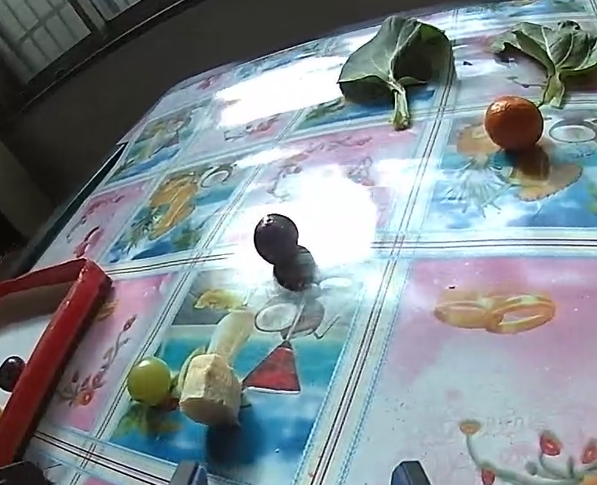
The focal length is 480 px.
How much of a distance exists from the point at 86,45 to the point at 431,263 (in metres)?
1.826

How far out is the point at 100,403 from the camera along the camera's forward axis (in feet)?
0.872

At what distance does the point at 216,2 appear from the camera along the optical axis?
1.279m

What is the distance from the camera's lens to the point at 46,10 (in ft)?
5.647

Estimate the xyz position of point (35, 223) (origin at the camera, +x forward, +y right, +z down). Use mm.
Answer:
(1886, -1129, -135)

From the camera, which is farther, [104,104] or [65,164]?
[65,164]

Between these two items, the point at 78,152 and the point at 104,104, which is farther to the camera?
the point at 78,152

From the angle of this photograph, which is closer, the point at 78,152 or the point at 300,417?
the point at 300,417

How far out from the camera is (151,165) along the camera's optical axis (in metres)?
0.538

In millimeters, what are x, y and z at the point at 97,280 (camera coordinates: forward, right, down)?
(351, -155, 24)

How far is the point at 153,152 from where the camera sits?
0.572 meters

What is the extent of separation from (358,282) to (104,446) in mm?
167

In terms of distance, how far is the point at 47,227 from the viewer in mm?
562

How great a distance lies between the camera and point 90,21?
1.543m

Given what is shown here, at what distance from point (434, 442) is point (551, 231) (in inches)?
4.76

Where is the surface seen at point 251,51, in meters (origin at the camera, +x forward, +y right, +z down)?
(1.360, -0.134, -0.577)

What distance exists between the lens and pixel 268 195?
35.3 cm

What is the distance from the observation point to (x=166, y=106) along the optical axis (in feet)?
2.183

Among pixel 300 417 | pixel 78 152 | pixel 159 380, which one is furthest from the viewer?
pixel 78 152

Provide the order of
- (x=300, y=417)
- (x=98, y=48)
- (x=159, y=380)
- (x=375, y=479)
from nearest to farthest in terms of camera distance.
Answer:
(x=375, y=479)
(x=300, y=417)
(x=159, y=380)
(x=98, y=48)

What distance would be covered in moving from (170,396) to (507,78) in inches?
13.31

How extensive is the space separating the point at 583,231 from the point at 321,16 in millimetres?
1192

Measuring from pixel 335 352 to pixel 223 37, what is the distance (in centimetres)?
134.0
